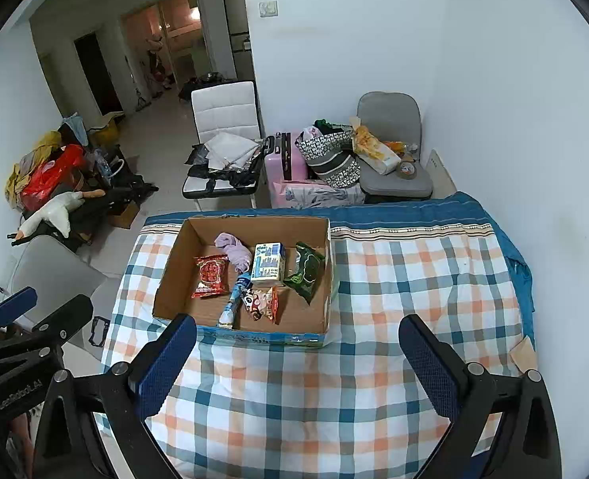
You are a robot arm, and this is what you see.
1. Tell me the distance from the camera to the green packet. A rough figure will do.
49 cm or so.
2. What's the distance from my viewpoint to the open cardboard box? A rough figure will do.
48 cm.
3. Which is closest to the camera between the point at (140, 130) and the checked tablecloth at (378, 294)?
The checked tablecloth at (378, 294) is closest.
